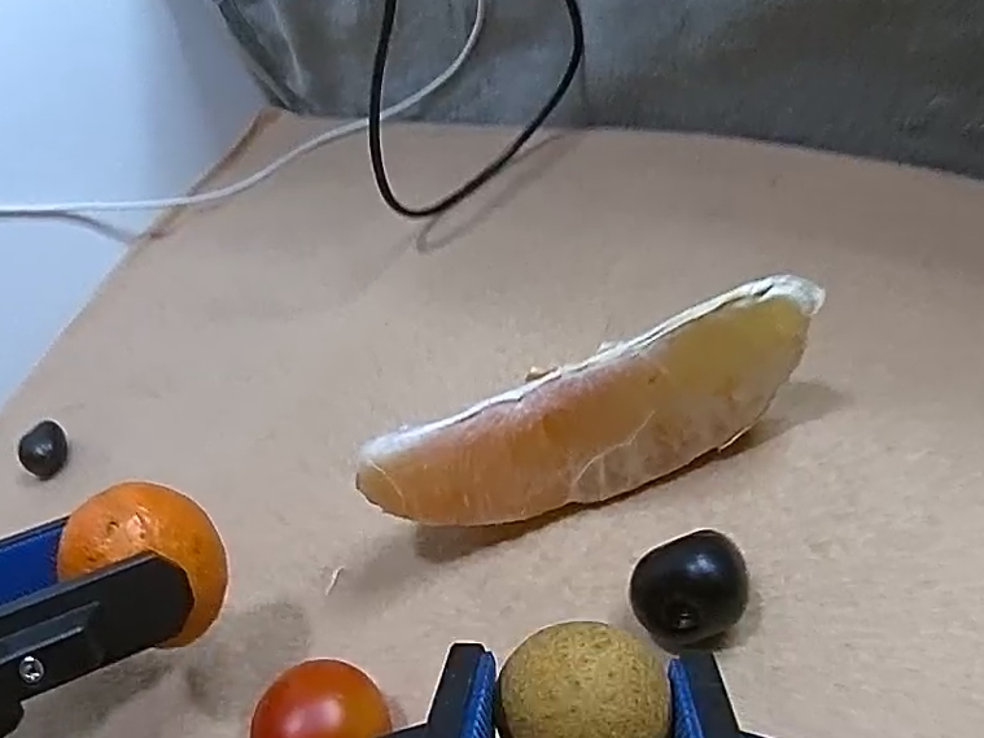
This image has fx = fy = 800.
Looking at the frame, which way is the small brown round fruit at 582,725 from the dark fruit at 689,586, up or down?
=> Down.
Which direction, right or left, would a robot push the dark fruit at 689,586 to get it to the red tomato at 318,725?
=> Left.
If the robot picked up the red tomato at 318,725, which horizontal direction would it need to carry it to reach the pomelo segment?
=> Right.
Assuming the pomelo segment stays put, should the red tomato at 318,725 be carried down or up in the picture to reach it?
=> Up.
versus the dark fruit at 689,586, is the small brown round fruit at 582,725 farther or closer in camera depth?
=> Closer.
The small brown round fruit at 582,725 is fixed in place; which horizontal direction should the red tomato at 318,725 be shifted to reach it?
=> Right.
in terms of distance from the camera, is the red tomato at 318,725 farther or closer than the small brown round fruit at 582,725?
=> Farther.
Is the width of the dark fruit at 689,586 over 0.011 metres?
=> Yes.
